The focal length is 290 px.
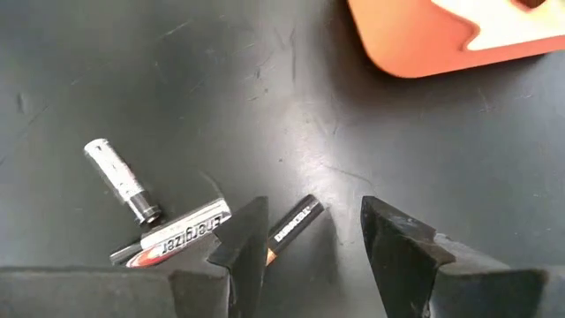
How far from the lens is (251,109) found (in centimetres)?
14.7

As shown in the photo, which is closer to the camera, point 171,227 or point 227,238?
point 227,238

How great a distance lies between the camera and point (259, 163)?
0.460 ft

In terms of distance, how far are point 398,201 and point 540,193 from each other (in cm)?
8.1

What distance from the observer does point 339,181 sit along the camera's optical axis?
0.466 ft

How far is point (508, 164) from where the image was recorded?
155 mm

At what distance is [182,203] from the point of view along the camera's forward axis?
0.132 meters

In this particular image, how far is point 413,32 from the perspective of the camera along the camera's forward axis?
0.384 feet

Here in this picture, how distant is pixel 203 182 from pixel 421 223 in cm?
9.5

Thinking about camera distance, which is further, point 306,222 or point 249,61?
point 249,61

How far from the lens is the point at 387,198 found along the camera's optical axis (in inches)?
5.62

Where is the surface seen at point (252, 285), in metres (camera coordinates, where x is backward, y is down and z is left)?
(-0.081, 0.036, 0.009)

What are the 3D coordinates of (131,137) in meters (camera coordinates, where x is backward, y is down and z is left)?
(-0.137, -0.011, 0.073)

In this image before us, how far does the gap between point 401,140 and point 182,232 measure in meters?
0.116

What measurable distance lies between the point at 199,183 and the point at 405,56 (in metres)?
0.112

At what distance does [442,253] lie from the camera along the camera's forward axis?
0.208 ft

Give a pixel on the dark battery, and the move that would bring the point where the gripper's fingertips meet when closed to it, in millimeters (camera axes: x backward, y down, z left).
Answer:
(296, 222), offset (-21, 10, 5)

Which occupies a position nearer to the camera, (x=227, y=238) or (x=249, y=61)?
(x=227, y=238)
